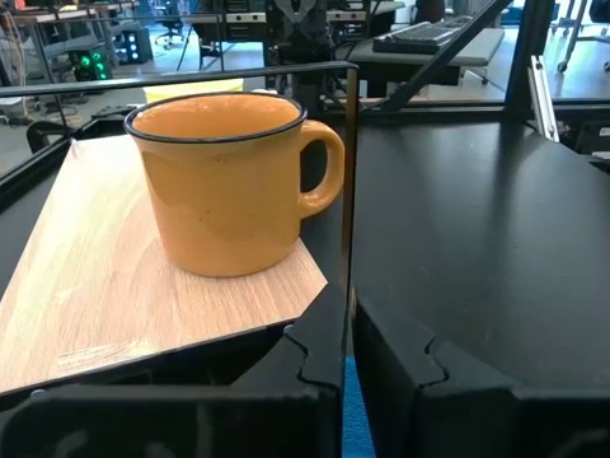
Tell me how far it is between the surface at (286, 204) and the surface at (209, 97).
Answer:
around 10.1 cm
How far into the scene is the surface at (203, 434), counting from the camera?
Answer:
around 3.6 cm
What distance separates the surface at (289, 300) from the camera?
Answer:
around 25.4 cm
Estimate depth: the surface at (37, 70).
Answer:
around 360.2 cm
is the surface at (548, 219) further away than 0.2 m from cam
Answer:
yep
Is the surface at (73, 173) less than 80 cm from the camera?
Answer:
yep
